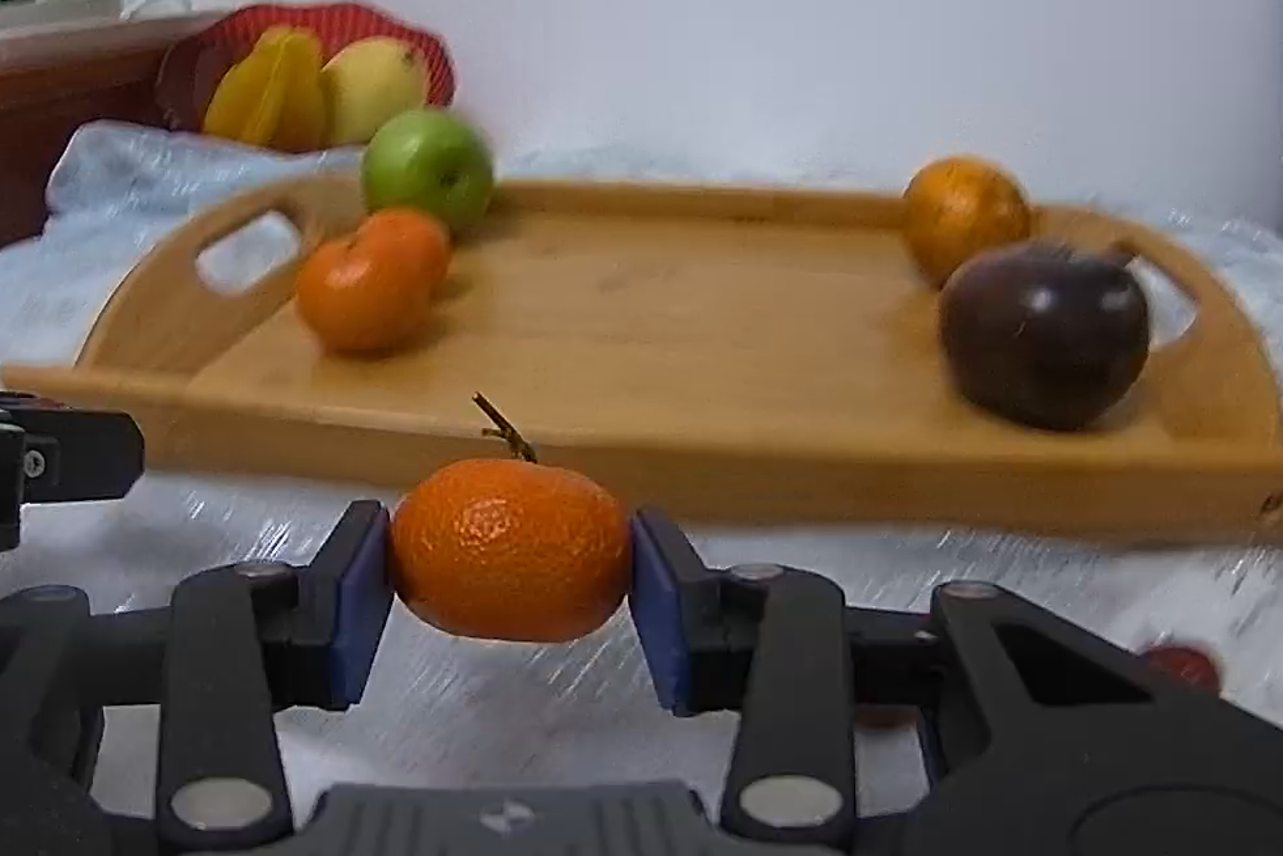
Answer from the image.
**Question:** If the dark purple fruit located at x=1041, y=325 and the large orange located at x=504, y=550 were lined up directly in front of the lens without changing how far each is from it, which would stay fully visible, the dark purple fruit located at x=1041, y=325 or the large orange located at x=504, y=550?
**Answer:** the large orange

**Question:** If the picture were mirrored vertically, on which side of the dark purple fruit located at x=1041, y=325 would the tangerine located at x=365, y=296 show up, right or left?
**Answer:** left

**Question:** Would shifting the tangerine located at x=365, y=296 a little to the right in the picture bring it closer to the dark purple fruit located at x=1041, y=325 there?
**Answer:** yes

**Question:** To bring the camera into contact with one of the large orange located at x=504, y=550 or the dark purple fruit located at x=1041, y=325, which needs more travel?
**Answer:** the dark purple fruit

